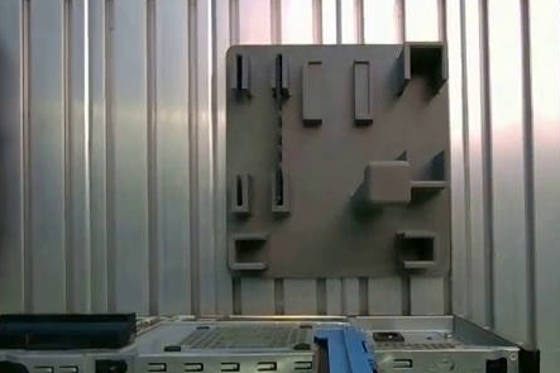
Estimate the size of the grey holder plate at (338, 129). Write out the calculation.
True size ≈ 21.4 cm
Edges: (336, 46), (339, 276)
Apparent size = √((339 - 336)² + (276 - 46)²) = 230 px
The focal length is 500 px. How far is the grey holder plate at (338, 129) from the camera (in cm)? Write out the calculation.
Distance = focal length · true size / apparent size = 500 · 21.4 / 230 = 46.5 cm
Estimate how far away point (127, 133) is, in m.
0.471
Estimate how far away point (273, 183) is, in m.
0.438
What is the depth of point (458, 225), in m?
0.472
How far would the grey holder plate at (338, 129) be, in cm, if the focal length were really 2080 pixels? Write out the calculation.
Distance = focal length · true size / apparent size = 2080 · 21.4 / 230 = 193.5 cm
